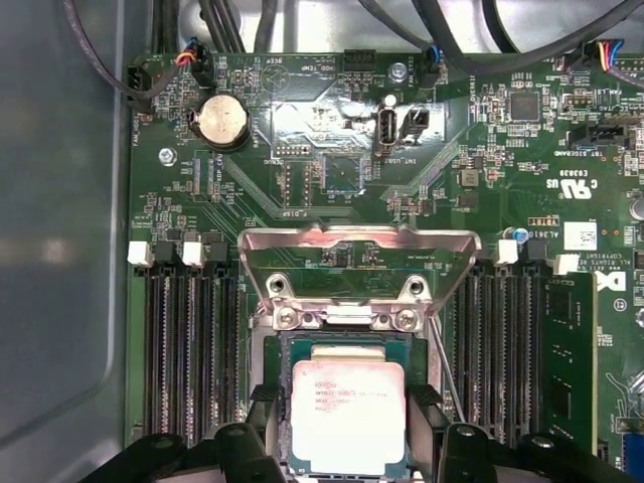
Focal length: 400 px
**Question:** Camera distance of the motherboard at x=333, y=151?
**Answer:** It's 16.4 cm away.

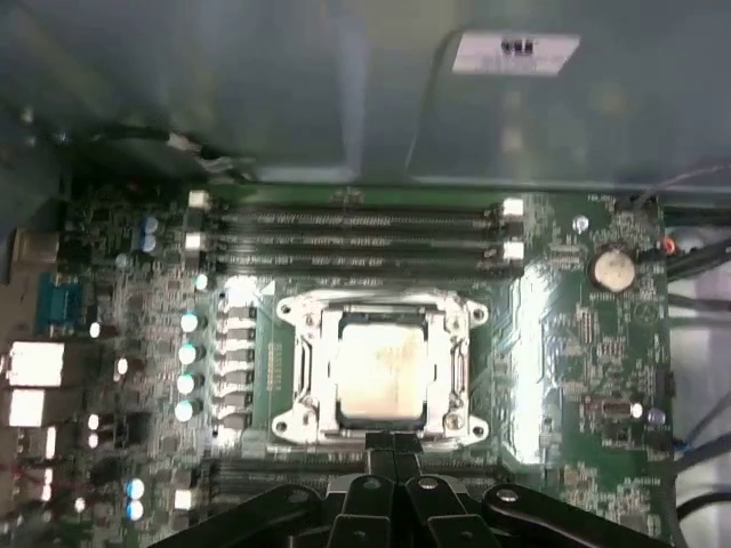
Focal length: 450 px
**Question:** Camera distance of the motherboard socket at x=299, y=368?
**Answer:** It's 21.8 cm away.

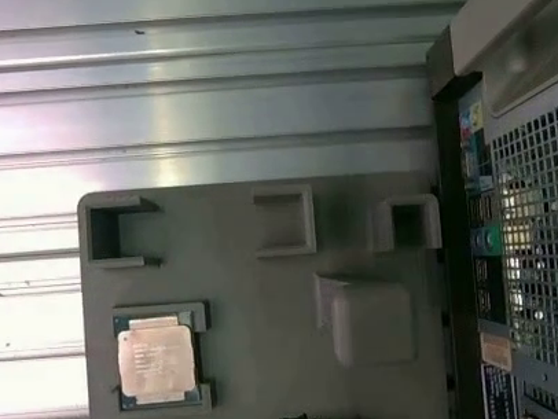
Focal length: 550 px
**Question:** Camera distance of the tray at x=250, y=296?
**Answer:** It's 33.0 cm away.

